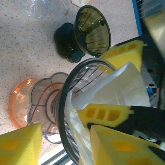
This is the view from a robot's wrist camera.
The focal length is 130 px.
Compute the x-y correction (end-effector frame, no approach) needed to point the gripper at the filter near (122, 90). Use a full sentence. To line the gripper up with the filter near (122, 90), it should move 5.4cm to the right and 0.8cm up.
How far must you still advance to be level with the filter near (122, 90)? Use a full sentence. Projected onto the approach axis, the distance from the fingertips to the filter near (122, 90) comes to 4.5cm.
Do I correct left or right to get aligned with the dripper near (45, 103)? Use a full sentence. To grasp the dripper near (45, 103), the jaws have to slide left.
